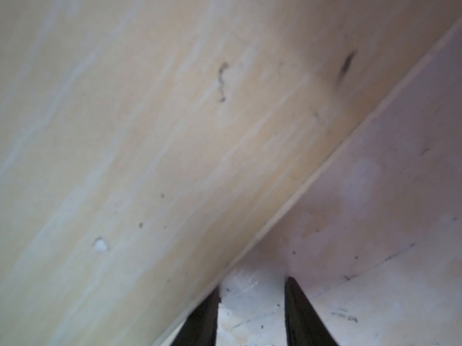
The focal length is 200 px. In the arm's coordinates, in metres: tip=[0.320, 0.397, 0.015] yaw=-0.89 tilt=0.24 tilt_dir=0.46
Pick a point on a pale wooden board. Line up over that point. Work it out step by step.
Pale wooden board: pixel (101, 141)
Going straight down, the gripper lands at: (248, 286)
Error right in the picture: about -0.047 m
Error up in the picture: about 0.066 m
Picture right, in the arm's axes = (cos(yaw), sin(yaw)) = (cos(-0.89), sin(-0.89)) = (0.629, -0.777)
Picture up, in the arm's axes = (-sin(yaw), cos(yaw)) = (0.777, 0.629)
Move = error right * picture right + error up * picture up = -0.047 * (0.629, -0.777) + 0.066 * (0.777, 0.629) = (0.022, 0.078) m
Target = tip + move = (0.320, 0.397) + (0.022, 0.078) = (0.342, 0.475) m
Length of the move = sqrt(0.022^2 + 0.078^2) = 0.081 m
Lined up already (within 0.02 m)? 0.081 >= 0.02, so no
